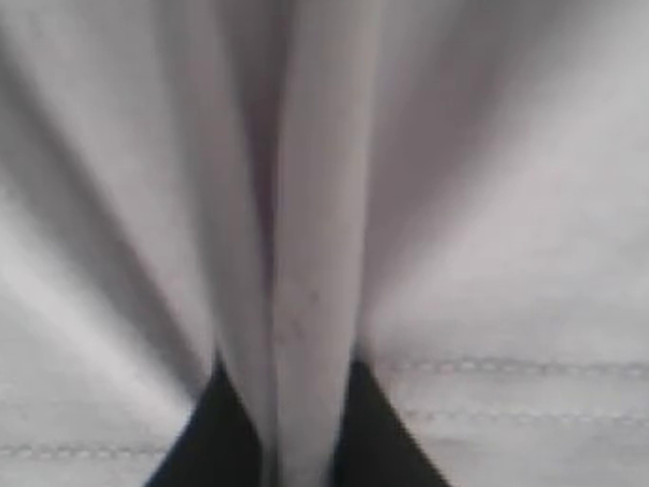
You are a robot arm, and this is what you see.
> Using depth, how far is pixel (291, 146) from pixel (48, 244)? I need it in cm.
3.3 cm
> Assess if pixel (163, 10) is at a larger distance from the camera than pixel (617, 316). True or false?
false
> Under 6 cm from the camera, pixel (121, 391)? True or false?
false
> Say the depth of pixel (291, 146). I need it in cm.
10.8 cm
